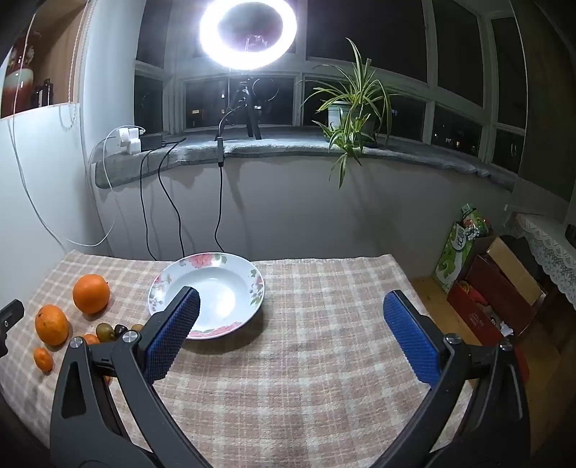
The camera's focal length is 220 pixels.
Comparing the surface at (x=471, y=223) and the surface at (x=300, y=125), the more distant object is the surface at (x=300, y=125).
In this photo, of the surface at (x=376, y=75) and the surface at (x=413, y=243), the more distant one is the surface at (x=376, y=75).
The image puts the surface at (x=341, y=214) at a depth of 577 millimetres.
